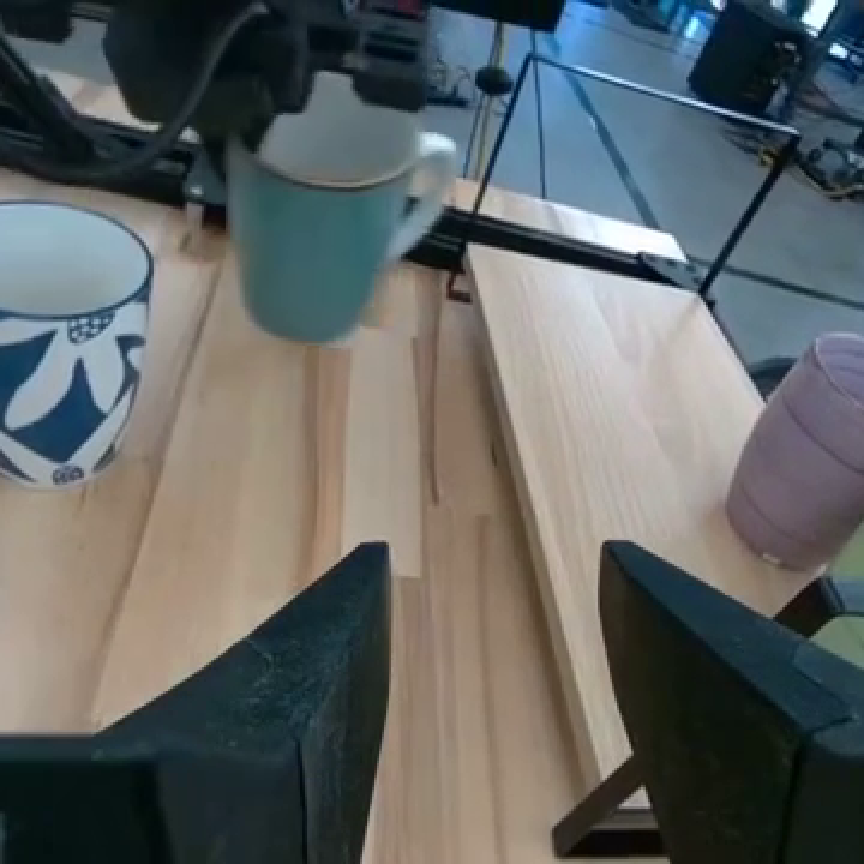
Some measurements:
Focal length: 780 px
left or right from the jaws to the teal mug at (310,229):
Left.
the teal mug at (310,229) ahead of fingertips along the gripper's axis:
28.0 cm.
EE-frame vertical error the teal mug at (310,229):
Up: 1.8 cm.
